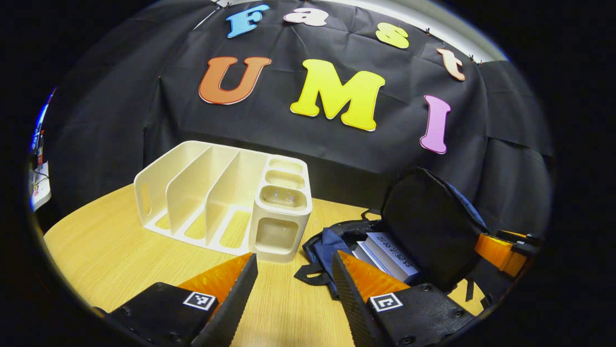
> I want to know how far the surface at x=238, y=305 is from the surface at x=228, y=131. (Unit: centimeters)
I get 68 cm.
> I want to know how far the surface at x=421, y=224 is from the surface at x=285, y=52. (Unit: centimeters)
I get 83 cm.
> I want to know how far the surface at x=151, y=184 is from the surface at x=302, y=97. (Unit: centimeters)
I get 60 cm.
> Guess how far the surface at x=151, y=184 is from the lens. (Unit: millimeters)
Roughly 258 mm from the viewpoint.
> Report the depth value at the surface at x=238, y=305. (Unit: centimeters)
7 cm from the camera.
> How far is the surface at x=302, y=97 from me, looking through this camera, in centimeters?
Roughly 62 cm.
